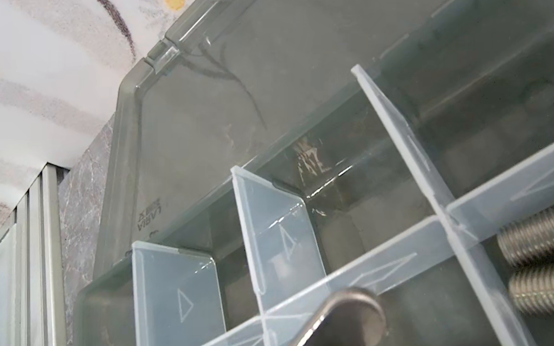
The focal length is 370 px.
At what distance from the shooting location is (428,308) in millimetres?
152

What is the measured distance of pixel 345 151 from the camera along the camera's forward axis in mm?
188

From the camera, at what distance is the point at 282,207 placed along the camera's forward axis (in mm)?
187

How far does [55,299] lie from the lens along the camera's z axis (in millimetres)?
366

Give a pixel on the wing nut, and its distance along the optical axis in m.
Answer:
(346, 316), 0.082 m

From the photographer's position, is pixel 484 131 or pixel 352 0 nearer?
pixel 484 131

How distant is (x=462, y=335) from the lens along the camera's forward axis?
141 mm

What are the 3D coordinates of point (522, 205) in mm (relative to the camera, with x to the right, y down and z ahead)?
(83, 10, 120)

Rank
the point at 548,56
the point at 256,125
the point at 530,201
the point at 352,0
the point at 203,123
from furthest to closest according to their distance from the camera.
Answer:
the point at 203,123 > the point at 256,125 > the point at 352,0 > the point at 548,56 > the point at 530,201

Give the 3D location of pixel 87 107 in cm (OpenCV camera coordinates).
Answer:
(-20.7, -6.8, 43.9)

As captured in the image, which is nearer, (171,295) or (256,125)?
(171,295)

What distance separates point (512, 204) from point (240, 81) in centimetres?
20.8

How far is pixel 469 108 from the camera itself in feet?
0.535

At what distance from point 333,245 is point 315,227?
0.014m

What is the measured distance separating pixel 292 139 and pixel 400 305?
0.083 m

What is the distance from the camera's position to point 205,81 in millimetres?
313

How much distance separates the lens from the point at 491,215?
119 mm

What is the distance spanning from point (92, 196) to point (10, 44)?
0.149 metres
